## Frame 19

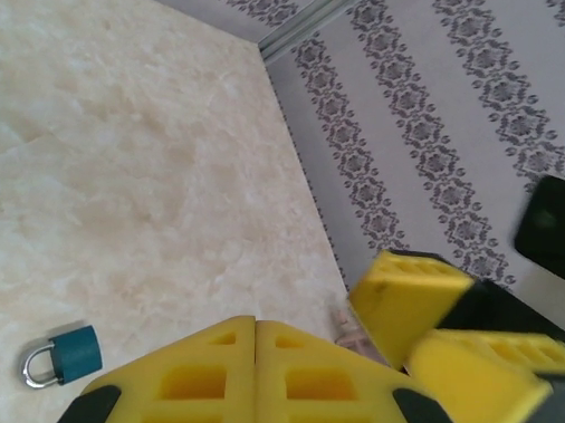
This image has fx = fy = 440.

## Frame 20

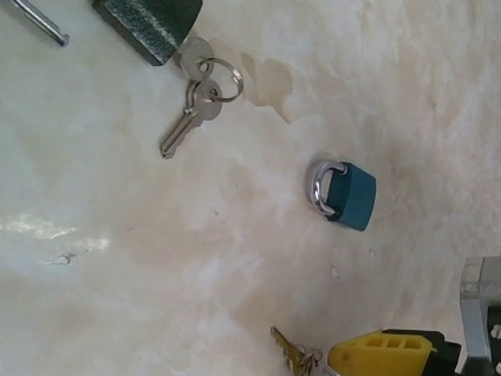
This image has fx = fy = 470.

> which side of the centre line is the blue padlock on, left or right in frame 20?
right
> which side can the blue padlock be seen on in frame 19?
left
